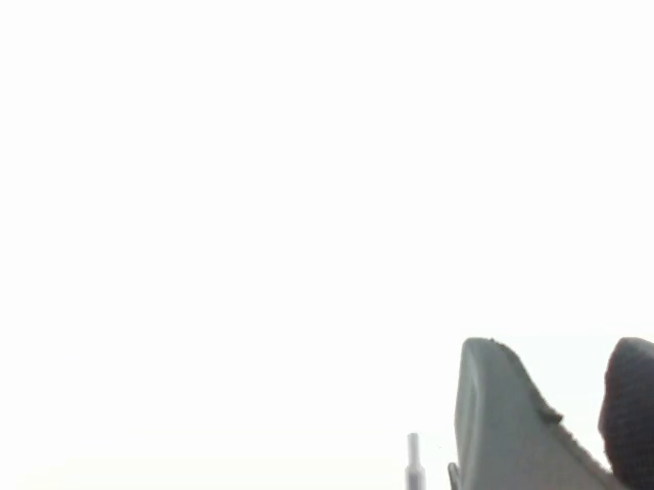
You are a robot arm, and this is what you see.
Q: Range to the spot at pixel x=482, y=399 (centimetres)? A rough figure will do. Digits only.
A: 9
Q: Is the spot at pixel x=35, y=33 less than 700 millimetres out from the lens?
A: yep
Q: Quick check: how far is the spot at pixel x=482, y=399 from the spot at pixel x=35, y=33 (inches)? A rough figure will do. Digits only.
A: 14
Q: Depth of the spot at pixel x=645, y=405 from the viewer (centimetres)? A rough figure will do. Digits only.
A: 10
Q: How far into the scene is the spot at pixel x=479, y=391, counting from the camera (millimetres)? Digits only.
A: 89
